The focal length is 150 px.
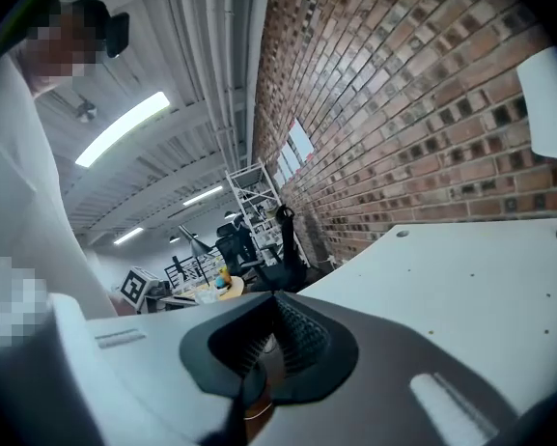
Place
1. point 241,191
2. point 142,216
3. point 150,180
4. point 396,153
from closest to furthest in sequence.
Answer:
1. point 396,153
2. point 241,191
3. point 150,180
4. point 142,216

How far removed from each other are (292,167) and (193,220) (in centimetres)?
408.8

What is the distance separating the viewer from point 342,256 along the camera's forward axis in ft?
4.21

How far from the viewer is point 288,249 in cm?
135.4

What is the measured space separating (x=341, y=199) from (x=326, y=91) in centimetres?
67.8

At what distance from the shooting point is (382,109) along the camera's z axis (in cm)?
42.3

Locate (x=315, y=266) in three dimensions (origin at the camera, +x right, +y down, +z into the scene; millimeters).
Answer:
(577, 689, 2205)

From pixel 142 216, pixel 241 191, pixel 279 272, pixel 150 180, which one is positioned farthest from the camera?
pixel 142 216

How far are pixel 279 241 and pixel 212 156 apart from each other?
8.806ft

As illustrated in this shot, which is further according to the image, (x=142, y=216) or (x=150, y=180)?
(x=142, y=216)

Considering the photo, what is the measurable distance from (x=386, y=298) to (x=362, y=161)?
0.65 meters

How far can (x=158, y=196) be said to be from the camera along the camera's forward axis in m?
3.02

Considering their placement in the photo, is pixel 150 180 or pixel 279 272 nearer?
pixel 279 272

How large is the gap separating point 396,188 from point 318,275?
1.73 m

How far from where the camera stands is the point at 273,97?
3.530ft

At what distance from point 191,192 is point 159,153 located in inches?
80.34

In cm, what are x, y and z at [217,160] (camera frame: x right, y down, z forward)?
(-150.5, -155.3, 329.2)

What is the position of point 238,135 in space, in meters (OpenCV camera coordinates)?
(-0.859, -1.921, 2.850)

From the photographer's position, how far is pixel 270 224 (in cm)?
260.1

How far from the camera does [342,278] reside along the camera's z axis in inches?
18.53

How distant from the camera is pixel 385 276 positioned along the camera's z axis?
36.0 centimetres

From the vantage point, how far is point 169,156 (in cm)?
245.5

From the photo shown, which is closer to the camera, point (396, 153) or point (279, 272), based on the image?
point (396, 153)
